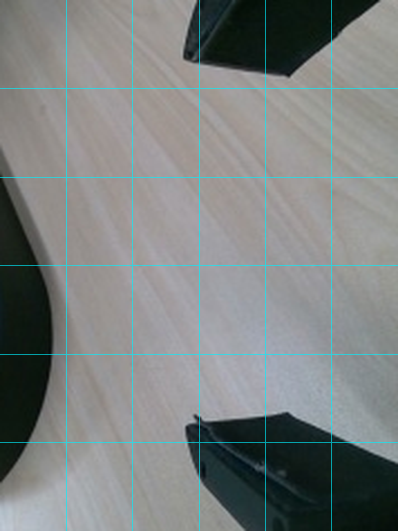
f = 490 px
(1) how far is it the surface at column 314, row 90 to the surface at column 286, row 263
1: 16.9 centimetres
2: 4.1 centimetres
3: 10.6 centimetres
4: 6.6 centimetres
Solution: 4
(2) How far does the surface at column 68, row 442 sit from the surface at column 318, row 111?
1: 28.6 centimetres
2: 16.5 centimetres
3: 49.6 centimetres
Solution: 2
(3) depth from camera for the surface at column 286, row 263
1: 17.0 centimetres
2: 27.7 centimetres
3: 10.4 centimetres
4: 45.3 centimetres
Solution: 1
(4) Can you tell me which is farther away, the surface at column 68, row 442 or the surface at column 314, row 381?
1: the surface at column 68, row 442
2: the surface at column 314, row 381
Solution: 1
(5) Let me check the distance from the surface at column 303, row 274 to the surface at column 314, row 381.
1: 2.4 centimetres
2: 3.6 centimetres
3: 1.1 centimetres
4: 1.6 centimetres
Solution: 2
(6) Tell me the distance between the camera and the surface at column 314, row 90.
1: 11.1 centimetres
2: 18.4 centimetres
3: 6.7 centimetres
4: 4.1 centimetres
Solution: 2
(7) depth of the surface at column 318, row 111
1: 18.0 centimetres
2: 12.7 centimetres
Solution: 1
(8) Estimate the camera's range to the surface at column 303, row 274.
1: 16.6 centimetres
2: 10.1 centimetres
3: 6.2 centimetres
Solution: 1
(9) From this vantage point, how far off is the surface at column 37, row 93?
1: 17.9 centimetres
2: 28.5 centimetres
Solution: 2
